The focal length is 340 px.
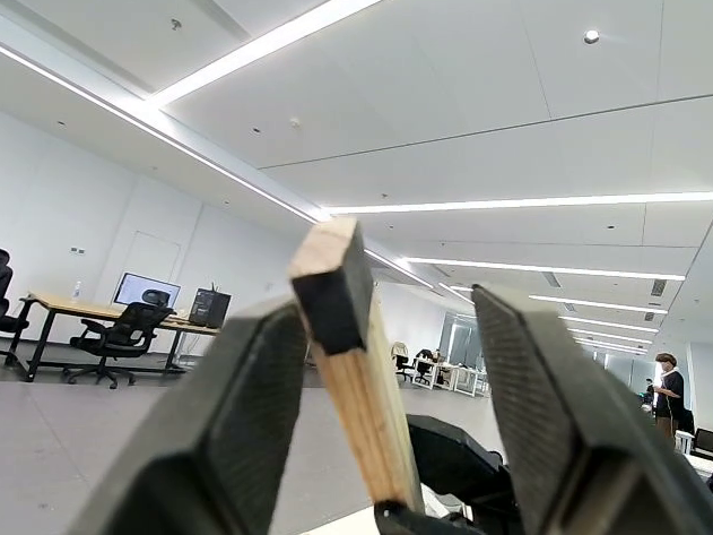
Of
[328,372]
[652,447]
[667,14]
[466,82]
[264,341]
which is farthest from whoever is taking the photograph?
[466,82]

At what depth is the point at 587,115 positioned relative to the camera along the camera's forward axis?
2.206 metres

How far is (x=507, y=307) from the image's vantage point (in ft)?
0.237

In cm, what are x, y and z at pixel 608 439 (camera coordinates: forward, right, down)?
(4.4, 3.5, 2.4)

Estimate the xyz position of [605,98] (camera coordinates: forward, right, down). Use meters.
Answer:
(2.060, 1.530, -1.038)

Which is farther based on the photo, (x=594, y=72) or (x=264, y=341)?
(x=594, y=72)

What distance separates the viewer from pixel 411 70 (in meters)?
2.263

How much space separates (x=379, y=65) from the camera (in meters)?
2.295

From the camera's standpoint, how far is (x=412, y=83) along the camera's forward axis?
2347 millimetres

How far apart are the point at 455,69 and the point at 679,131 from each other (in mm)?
1495

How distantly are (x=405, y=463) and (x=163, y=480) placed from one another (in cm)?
9.9

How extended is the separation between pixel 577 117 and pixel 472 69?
788 mm

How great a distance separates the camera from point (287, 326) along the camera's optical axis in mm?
79

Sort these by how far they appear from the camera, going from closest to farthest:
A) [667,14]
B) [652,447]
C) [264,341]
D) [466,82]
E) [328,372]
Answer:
1. [652,447]
2. [264,341]
3. [328,372]
4. [667,14]
5. [466,82]

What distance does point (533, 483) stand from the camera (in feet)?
0.197

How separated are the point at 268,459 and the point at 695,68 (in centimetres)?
267.9

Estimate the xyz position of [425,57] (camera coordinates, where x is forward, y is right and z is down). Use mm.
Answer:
(2149, 426, -1293)

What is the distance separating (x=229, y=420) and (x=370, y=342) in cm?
4.8

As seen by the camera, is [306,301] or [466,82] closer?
[306,301]

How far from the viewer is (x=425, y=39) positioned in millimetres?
2038

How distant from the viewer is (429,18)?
192.6cm

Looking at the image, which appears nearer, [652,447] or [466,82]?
[652,447]

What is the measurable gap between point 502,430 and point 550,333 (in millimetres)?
28
